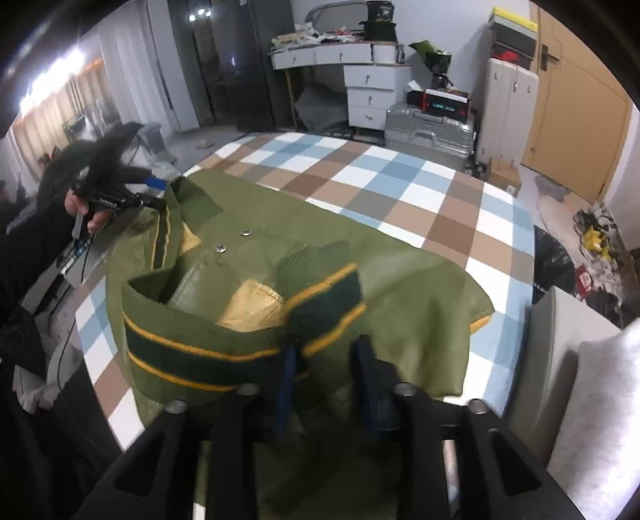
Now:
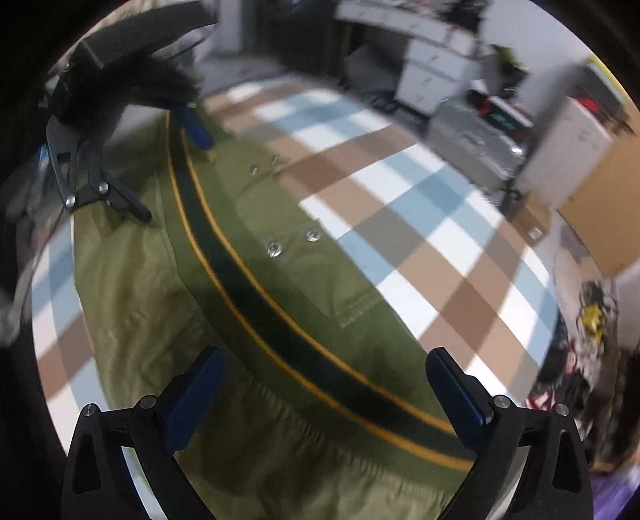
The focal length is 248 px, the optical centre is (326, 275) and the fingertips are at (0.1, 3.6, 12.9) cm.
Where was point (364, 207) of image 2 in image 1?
[347, 194]
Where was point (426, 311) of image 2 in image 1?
[417, 239]
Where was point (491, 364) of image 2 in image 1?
[486, 261]
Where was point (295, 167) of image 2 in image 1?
[288, 186]
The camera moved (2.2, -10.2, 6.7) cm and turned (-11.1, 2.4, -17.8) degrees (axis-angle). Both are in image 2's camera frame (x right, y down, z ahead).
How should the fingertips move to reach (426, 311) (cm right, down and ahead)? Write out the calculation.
Same point in image 1: (417, 239)
Lens distortion: small
Corrected for the turn = (417, 239) rotated by (11.1, -2.4, 17.8) degrees = (423, 219)
Parallax in y = 219 - 311 = -92 px
Pixels from centre = 219 - 275 = -56 px
Depth = (focal length · move down - pixels from centre · move ahead) / parallax = (248 · (-10.2) - (-56) · 6.7) / (-92) = (-2529.6 - (-375.2)) / (-92) = -2154.4 / (-92) = 23.4 cm
Right of the camera ≈ 10.1 cm
Down from the camera ≈ 3.7 cm
Offset = (right, down, depth) - fingertips = (10.1, 3.7, 23.4) - (0.1, 3.6, 12.9) = (10.0, 0.1, 10.5) cm
If I closed now, would that point be between the fingertips? no
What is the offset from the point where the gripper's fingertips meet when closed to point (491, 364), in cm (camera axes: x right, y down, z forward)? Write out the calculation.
Same point in image 1: (486, 261)
Lens distortion: too large to triangulate
Depth ≈ 20.8 cm
Right of the camera ≈ 17.6 cm
Down from the camera ≈ 9.5 cm
Offset = (right, down, depth) - fingertips = (17.6, 9.5, 20.8) - (0.1, 3.6, 12.9) = (17.5, 5.9, 7.9) cm
If I closed now, would that point be between the fingertips? no
